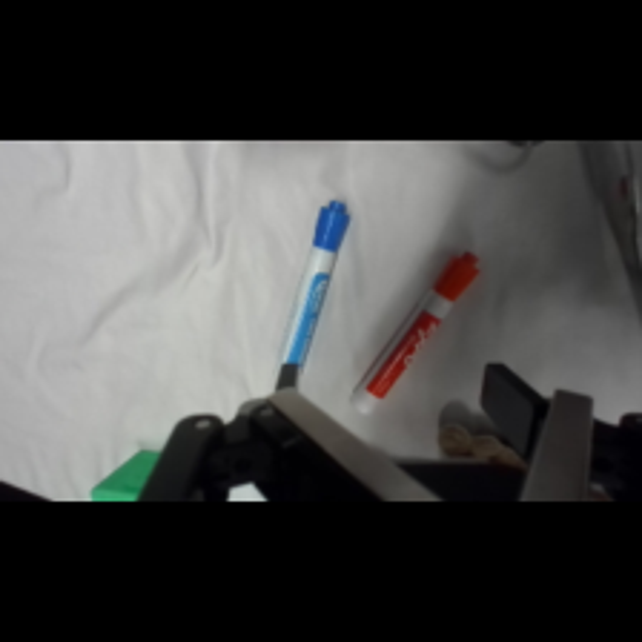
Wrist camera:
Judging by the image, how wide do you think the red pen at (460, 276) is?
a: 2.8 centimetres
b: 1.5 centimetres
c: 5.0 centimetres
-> b
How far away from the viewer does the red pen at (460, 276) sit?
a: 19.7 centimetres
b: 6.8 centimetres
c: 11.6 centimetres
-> a
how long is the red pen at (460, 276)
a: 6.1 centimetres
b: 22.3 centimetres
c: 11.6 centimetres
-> c
